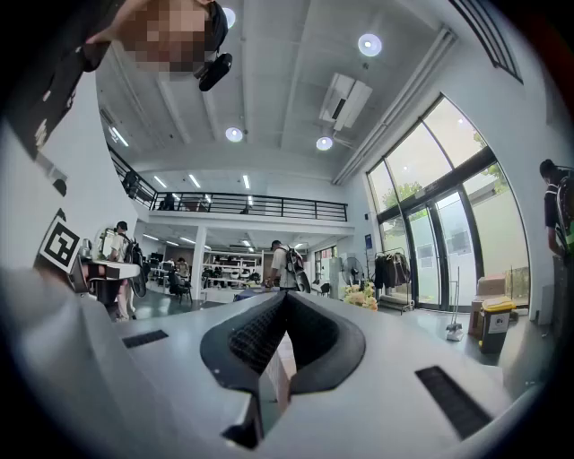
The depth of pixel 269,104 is 3.556 metres.
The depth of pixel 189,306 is 2.641 metres.
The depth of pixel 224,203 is 4.683 metres.
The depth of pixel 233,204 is 4.735 metres.
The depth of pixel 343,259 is 4.618 metres.
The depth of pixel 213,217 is 3.900 metres.
